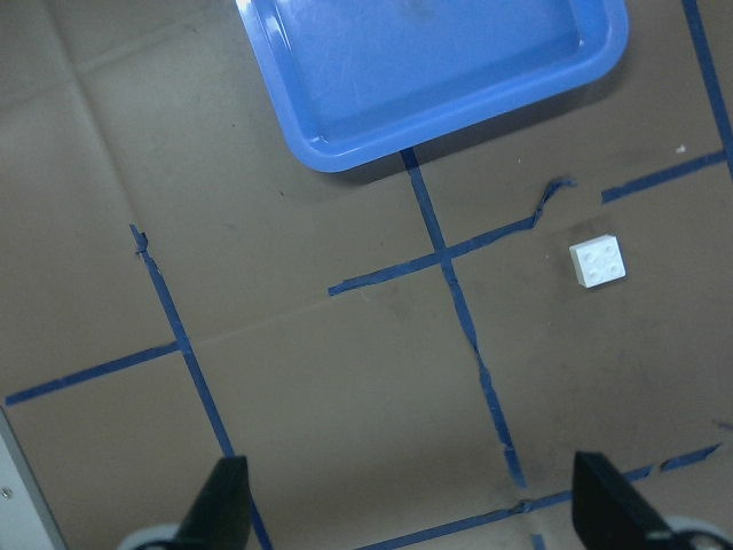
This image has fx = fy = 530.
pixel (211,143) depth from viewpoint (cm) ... 44.3
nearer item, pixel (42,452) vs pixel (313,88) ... pixel (313,88)
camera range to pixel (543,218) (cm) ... 43.3
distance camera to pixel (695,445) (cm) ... 45.3
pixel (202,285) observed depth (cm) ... 46.3
